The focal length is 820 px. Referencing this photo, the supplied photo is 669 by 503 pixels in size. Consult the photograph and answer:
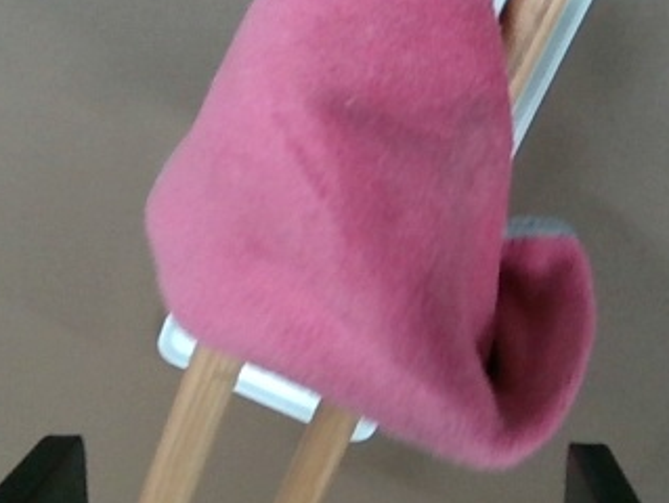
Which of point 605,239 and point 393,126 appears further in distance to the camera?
point 605,239

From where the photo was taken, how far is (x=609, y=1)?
29.3 centimetres

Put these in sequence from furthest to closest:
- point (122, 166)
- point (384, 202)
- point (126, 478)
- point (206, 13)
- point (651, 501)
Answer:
point (126, 478) > point (651, 501) > point (122, 166) > point (206, 13) > point (384, 202)

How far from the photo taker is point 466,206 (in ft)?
0.621

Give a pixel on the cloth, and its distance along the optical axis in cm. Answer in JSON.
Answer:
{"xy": [363, 214], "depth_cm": 17.9}

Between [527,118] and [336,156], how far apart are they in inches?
6.08

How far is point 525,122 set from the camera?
31.0cm

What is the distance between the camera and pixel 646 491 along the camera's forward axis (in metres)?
0.375

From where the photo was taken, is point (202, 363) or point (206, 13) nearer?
point (202, 363)

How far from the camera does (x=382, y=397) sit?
0.609 ft

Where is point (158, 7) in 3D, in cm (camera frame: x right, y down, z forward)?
(-7.1, -9.8, 32.3)

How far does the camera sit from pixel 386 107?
179mm

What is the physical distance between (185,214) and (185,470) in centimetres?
8.4

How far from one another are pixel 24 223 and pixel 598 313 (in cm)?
25.7

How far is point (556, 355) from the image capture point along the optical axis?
0.725 feet

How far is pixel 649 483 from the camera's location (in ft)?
1.224

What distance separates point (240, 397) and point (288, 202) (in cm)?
22.5

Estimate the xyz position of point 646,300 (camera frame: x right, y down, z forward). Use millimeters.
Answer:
(132, 21, 338)
